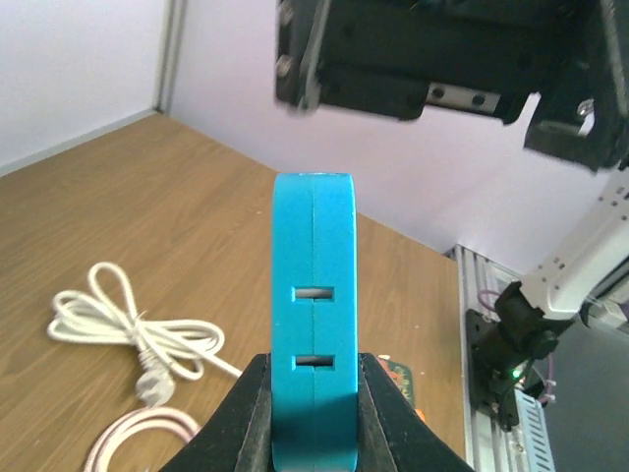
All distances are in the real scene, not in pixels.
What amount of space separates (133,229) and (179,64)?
0.440 metres

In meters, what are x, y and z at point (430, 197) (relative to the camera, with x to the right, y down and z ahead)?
(0.247, -0.090, 0.808)

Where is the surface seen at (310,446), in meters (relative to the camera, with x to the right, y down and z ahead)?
(-0.001, 0.040, 0.074)

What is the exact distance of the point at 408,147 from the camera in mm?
766

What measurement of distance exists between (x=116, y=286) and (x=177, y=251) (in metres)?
0.101

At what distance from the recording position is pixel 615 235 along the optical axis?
415 millimetres

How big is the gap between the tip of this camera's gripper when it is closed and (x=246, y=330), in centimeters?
40.5

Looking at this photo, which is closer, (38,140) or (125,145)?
(38,140)

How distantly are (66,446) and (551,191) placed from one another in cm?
83.5

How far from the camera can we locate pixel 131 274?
48.2cm

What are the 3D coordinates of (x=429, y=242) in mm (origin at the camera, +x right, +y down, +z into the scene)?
(263, 5, 866)

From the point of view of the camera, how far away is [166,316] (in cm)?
45.8

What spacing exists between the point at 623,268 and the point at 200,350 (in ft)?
2.694

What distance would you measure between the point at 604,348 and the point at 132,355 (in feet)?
2.789

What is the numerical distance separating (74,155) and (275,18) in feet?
1.398

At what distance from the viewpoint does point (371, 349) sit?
535mm

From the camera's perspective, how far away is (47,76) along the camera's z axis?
1.803 ft

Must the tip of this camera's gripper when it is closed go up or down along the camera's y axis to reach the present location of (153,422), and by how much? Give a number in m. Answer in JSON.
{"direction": "down", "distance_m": 0.138}

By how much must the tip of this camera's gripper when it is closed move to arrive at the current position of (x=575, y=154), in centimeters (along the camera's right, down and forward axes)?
(8.7, -6.3, 3.2)

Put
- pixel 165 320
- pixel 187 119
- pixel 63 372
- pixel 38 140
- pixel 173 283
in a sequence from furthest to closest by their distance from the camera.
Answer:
pixel 187 119, pixel 38 140, pixel 173 283, pixel 165 320, pixel 63 372

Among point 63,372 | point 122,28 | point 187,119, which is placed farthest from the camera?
point 187,119

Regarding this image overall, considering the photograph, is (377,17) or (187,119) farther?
(187,119)

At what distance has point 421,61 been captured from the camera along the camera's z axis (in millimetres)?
175

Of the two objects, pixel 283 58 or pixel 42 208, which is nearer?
pixel 283 58

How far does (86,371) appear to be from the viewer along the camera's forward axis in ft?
1.238

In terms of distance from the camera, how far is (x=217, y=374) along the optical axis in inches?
16.80

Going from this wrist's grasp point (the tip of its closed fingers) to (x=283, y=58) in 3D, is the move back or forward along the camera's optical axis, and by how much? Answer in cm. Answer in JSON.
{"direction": "forward", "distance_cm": 6.8}
